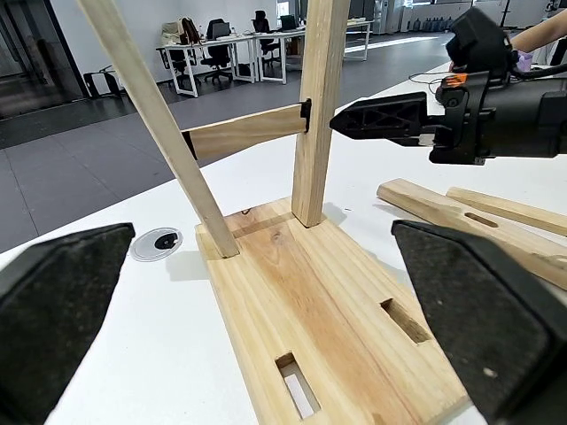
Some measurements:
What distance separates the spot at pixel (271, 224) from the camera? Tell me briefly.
Around 31.7 cm.
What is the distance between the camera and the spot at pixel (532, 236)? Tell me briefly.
Depth: 27.1 cm.
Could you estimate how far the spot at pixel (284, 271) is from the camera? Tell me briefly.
Maybe 25.3 cm.
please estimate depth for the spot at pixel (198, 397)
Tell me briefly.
The camera is 18.9 cm from the spot at pixel (198, 397).
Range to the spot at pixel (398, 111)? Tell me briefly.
About 21.8 cm.
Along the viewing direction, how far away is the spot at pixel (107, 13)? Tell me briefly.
The spot at pixel (107, 13) sits about 16.1 cm away.
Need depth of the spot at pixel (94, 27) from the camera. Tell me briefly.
It's 16.2 cm away.
